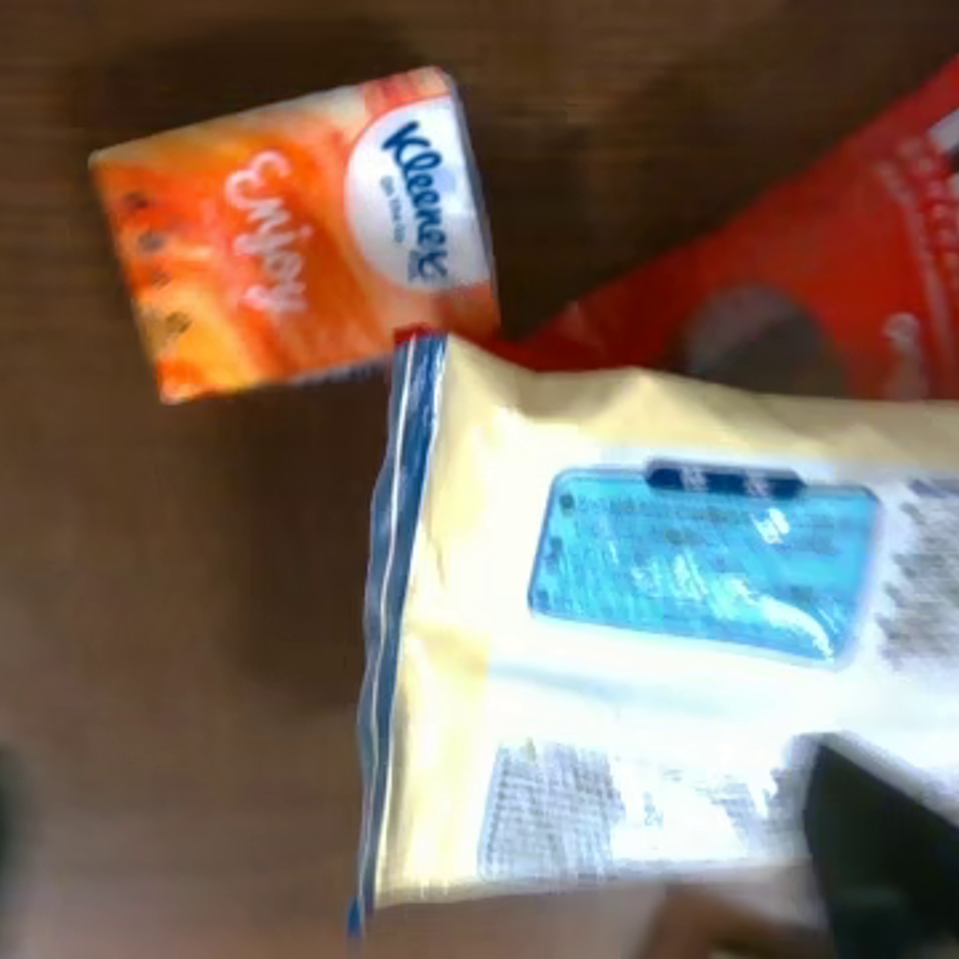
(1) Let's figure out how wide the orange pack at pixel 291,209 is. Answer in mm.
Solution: 53
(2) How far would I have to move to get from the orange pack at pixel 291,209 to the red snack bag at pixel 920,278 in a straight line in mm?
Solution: 126
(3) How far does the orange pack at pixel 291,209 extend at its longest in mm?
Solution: 75
